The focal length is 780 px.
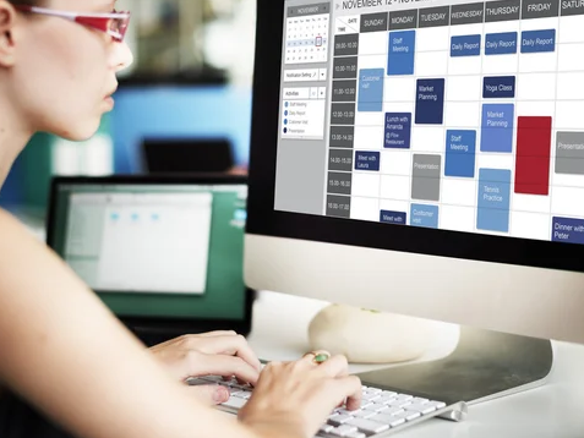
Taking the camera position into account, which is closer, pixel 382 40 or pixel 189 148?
pixel 382 40

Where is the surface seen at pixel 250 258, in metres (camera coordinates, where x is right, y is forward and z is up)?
(-0.06, 1.11, -0.06)

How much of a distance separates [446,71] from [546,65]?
12 centimetres

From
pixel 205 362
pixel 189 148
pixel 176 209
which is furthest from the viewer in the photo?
pixel 189 148

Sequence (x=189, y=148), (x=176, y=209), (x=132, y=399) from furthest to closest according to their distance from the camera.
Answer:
(x=189, y=148)
(x=176, y=209)
(x=132, y=399)

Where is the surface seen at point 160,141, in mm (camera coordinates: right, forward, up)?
(-404, 2412, 240)

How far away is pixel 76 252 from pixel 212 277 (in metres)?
0.24

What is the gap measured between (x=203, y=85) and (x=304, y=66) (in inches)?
70.0

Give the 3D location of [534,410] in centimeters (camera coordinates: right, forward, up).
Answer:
(26, 86, -21)

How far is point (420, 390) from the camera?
2.87 ft

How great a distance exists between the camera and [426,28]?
902 millimetres

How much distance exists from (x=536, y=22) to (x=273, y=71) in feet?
1.26

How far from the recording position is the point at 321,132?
3.32ft

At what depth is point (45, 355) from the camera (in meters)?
0.54

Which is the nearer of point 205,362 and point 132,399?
point 132,399

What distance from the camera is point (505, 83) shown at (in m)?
0.83

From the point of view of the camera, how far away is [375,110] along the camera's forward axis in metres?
0.95

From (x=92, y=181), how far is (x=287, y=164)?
1.38 feet

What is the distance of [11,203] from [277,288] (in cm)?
278

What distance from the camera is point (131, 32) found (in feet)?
20.8

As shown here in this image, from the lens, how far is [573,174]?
31.0 inches

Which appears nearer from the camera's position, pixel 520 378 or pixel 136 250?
pixel 520 378

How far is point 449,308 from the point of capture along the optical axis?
895mm
